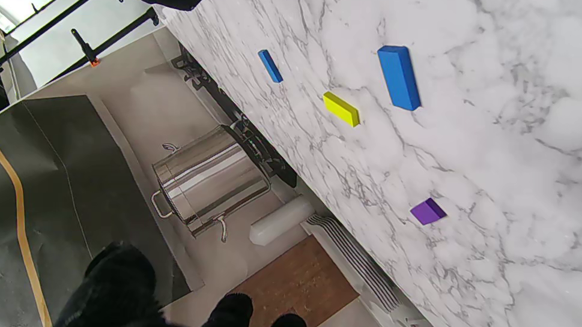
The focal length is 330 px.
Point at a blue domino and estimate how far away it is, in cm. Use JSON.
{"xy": [393, 54], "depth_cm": 20.1}
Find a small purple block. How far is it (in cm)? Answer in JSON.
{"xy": [428, 213], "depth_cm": 30.5}
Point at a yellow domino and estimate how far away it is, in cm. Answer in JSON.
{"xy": [340, 108], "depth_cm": 31.8}
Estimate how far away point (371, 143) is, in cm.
32.8
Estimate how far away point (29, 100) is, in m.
1.034
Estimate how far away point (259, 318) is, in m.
0.689
